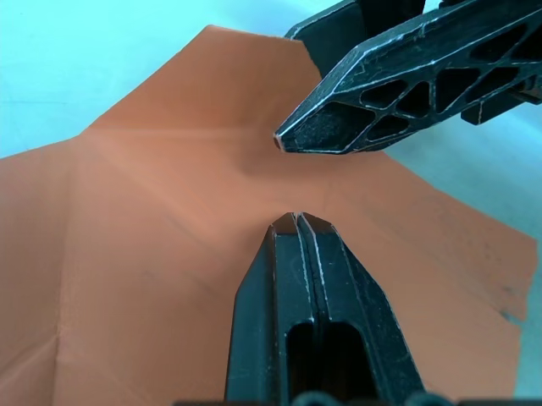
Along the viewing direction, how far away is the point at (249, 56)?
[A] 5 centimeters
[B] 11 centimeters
B
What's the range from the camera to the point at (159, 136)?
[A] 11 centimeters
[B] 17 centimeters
A
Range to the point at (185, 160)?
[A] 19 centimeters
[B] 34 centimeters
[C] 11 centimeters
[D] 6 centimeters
C
